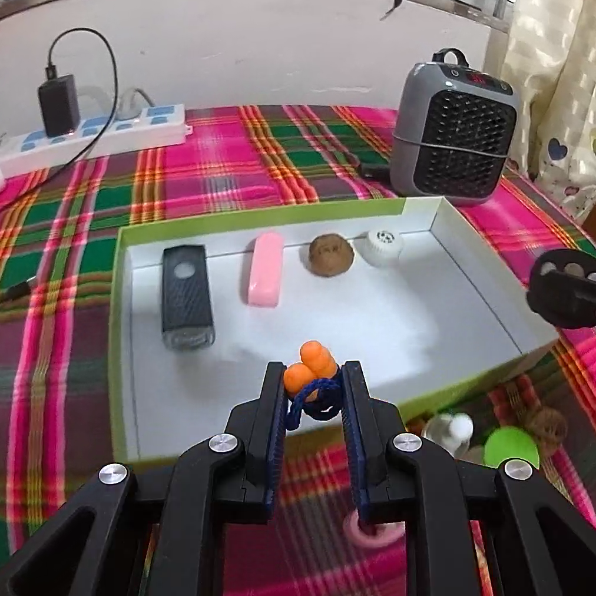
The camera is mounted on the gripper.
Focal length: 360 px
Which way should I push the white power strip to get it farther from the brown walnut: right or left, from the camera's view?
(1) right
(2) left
2
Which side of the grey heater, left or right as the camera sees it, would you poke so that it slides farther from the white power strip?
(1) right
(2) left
2
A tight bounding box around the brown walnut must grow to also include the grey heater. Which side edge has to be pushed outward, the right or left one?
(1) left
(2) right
2
